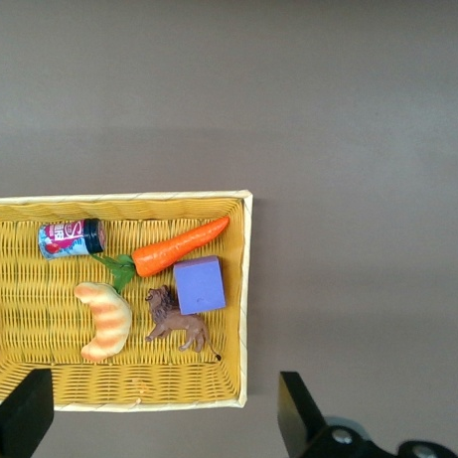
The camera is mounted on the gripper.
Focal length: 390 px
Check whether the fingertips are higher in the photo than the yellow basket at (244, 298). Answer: No
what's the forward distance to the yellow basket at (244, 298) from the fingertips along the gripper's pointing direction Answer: 29.9 centimeters
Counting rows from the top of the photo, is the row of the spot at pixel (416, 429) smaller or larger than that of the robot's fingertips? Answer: Larger
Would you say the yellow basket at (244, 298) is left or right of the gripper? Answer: Right
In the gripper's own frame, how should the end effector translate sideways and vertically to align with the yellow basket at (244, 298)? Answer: Right 7.4 centimeters, down 4.6 centimeters
